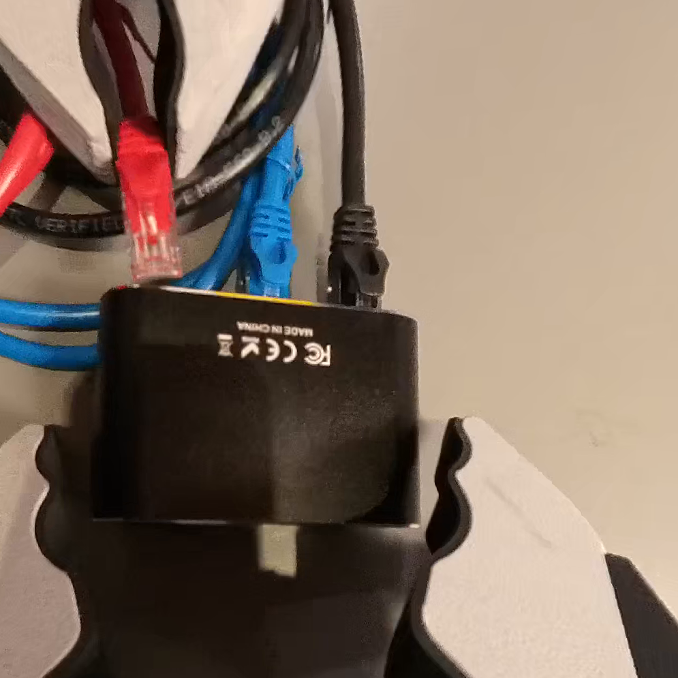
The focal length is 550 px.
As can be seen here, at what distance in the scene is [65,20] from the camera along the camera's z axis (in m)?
0.111

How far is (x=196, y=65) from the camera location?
0.406ft

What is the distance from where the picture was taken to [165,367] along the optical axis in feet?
0.369

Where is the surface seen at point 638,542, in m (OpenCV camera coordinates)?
(0.078, 0.056, 0.153)

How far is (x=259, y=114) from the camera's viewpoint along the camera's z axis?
0.153m

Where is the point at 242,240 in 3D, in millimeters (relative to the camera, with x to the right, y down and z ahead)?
(-26, -23, 147)

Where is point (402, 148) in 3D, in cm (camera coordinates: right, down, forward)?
(1.6, -5.3, 18.4)

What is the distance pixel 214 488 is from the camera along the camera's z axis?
4.22 inches

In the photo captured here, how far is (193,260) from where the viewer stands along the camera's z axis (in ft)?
0.517

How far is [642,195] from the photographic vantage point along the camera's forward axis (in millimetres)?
193

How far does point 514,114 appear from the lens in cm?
19.5

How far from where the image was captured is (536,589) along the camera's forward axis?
0.259ft
